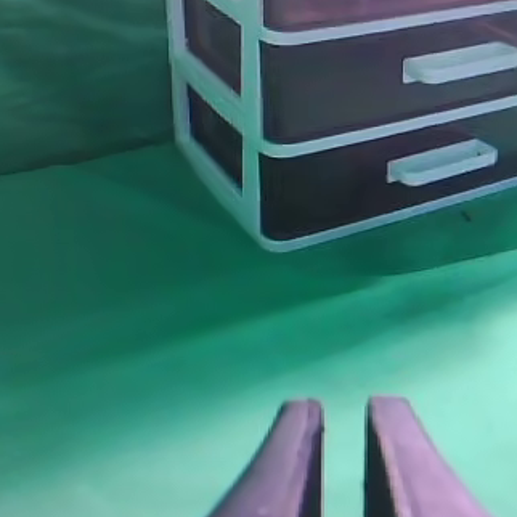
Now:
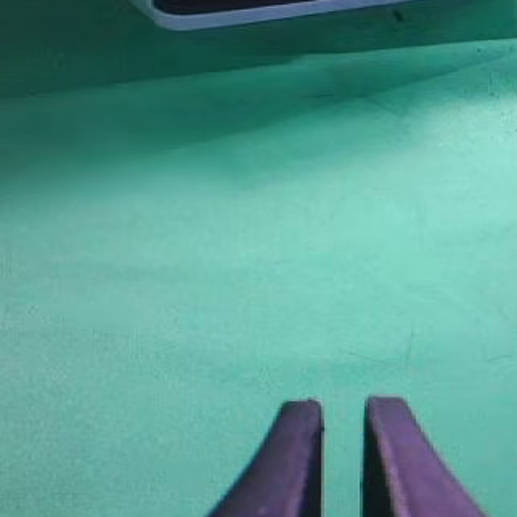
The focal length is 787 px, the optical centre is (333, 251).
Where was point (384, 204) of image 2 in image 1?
[457, 416]
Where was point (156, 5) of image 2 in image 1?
[263, 233]
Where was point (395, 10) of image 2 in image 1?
[464, 210]
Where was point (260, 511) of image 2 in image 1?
on the gripper
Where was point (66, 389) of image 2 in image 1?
out of view
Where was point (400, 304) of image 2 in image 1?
hidden
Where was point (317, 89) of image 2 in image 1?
[397, 302]
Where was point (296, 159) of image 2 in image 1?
[382, 376]
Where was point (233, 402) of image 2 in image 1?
out of view
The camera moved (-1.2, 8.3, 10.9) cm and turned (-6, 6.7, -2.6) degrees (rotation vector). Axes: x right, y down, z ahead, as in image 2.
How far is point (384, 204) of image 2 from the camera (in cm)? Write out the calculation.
In image 1: (457, 416)
Lens distortion: small
With the camera's turn undone = (457, 416) rotated by (6, -6.7, 2.6) degrees = (357, 333)
Parallax in y = 333 - 204 = 129 px
Pixels from centre = 333 - 251 = 82 px
Depth = (focal length * move down - pixels from centre * move ahead) / parallax = (787 * 8.3 - 82 * 10.9) / 129 = (6532.1 - 893.8) / 129 = 5638.3 / 129 = 43.7 cm
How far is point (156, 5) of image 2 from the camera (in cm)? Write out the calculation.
In image 1: (263, 233)
Lens distortion: small
With the camera's turn undone = (263, 233) rotated by (6, -6.7, 2.6) degrees = (171, 144)
Parallax in y = 144 - 5 = 139 px
Pixels from centre = 144 - 251 = -107 px
Depth = (focal length * move down - pixels from centre * move ahead) / parallax = (787 * 8.3 - (-107) * 10.9) / 139 = (6532.1 - (-1166.3)) / 139 = 7698.4 / 139 = 55.4 cm
